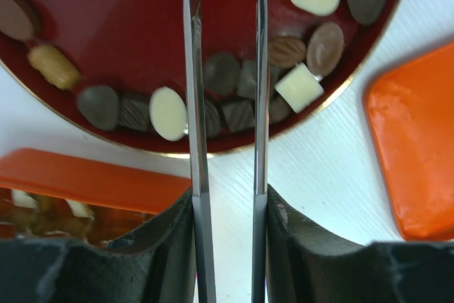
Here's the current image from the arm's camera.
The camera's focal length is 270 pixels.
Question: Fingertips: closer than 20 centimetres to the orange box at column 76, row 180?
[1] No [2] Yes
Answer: 2

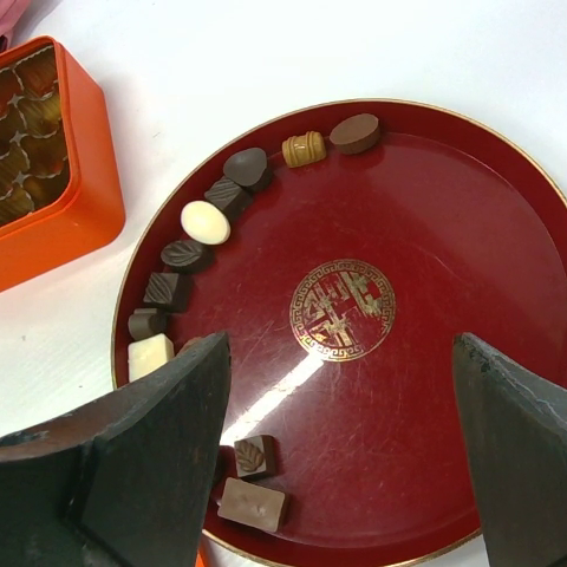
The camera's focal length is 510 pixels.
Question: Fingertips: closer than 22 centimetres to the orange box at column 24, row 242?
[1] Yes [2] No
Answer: 2

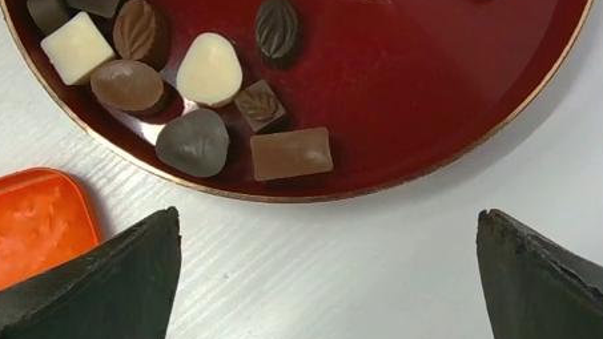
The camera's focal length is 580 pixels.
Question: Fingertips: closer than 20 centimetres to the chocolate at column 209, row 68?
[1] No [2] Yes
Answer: 2

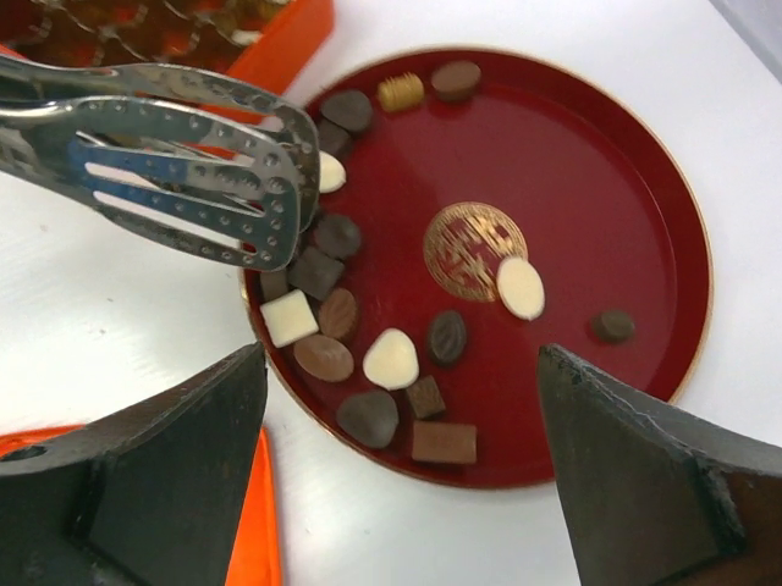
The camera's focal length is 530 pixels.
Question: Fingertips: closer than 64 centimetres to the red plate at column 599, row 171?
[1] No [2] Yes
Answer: 2

